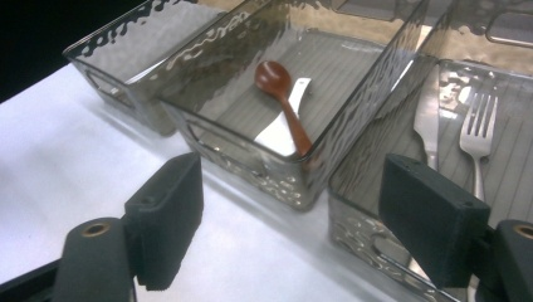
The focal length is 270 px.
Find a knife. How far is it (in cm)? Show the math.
Location: (426, 116)
Edges: (414, 118), (438, 118)
Apparent span = 438 - 414 = 24 px
True span ≈ 2.2 cm
Distance = focal length × true span / apparent span = 270 × 2.2 / 24 = 24.8 cm
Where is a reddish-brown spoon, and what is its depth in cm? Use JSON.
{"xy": [283, 100], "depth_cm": 28.5}
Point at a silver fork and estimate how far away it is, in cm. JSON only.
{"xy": [478, 135], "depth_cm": 24.4}
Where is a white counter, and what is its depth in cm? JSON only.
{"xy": [57, 156], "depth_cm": 32.6}
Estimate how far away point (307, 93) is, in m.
0.314
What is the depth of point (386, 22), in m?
0.331
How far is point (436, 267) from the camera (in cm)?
7.3
